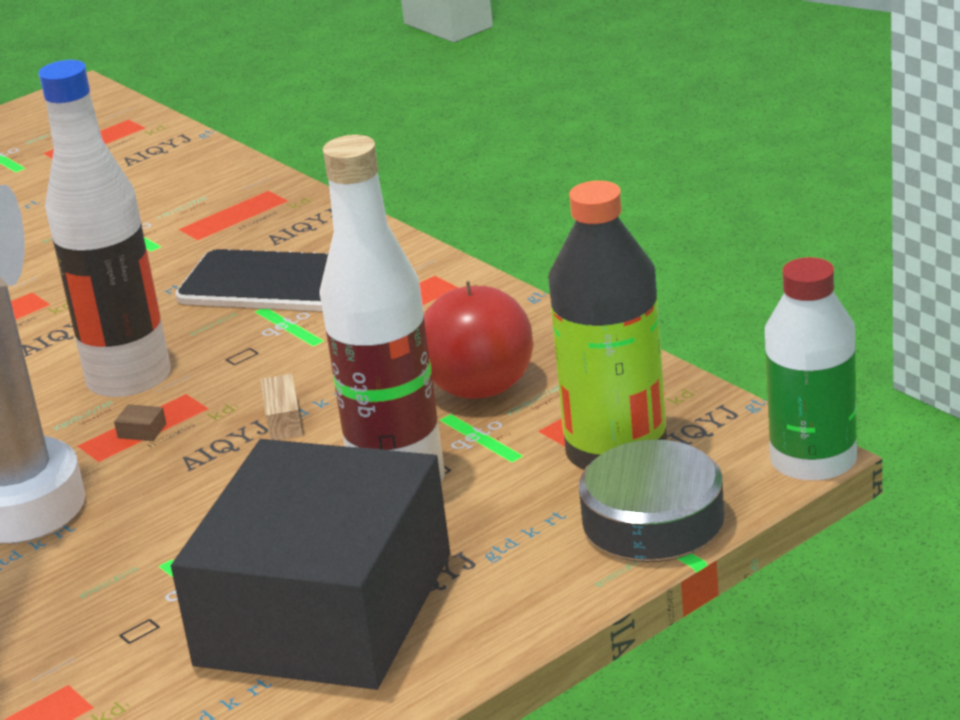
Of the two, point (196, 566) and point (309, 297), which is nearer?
point (196, 566)

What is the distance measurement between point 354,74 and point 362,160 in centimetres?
265.9

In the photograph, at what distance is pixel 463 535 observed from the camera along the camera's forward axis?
4.272ft

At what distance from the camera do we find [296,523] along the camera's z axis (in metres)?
1.203

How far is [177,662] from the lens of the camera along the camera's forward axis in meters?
1.224

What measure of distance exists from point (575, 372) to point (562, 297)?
5.1 centimetres

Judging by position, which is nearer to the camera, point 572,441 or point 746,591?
point 572,441

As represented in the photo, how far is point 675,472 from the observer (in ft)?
4.181

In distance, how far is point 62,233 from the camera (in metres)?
1.426

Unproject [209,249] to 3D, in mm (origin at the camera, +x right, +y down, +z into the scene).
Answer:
(-208, -85, 1663)

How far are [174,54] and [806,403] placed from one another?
2.912 meters

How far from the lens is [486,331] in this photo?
1.392 meters

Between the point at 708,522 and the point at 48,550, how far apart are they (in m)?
0.408

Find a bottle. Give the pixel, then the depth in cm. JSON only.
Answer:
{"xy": [811, 375], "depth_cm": 127.6}

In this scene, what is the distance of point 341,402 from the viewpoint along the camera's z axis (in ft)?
4.321

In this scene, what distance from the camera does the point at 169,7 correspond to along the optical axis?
167.16 inches

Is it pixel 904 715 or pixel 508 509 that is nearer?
pixel 508 509

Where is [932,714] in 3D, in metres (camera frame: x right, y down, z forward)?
(0.471, 0.369, 2.246)
